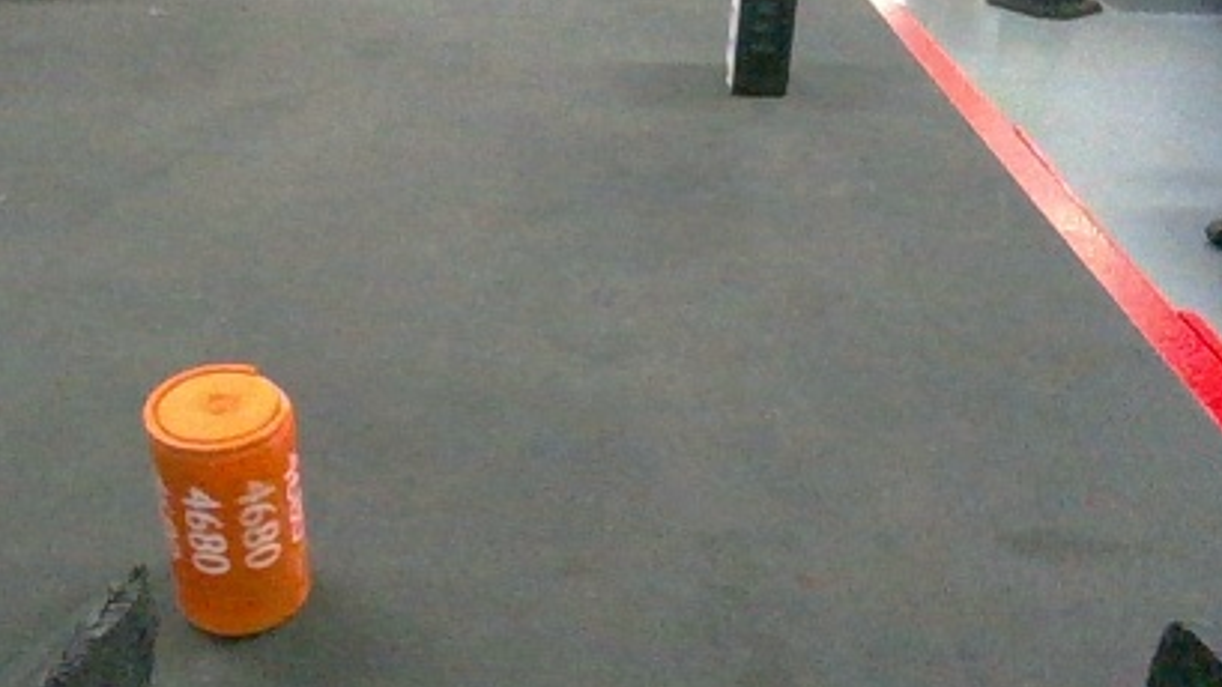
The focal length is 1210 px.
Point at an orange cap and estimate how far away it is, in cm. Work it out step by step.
Location: (231, 503)
Edges: (209, 366), (258, 631)
Size in the image = sqrt((258 - 209)**2 + (631 - 366)**2) = 269 px
Actual size ~ 8.9 cm
Depth = focal length * actual size / size in the image = 1210 * 8.9 / 269 = 40.0 cm
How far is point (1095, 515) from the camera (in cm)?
46.8
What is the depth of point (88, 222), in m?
0.681
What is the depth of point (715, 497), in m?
0.470
